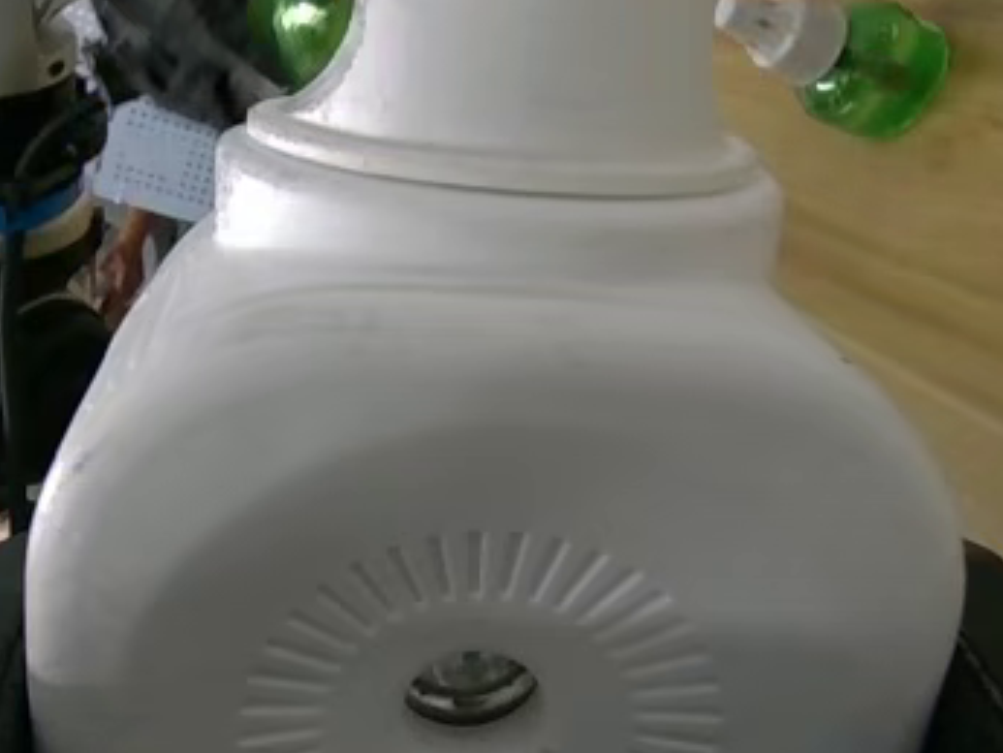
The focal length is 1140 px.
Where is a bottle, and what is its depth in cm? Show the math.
Position in the image: (867, 65)
Edge pixels: (756, 61), (945, 74)
Apparent span = √((945 - 756)² + (74 - 61)²) = 189 px
Actual span ≈ 6.4 cm
Depth = focal length × actual span / apparent span = 1140 × 6.4 / 189 = 38.6 cm
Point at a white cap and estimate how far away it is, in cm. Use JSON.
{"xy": [789, 36], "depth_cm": 38.8}
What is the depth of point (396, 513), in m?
0.06
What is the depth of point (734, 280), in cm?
6.7
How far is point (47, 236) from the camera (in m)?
0.34
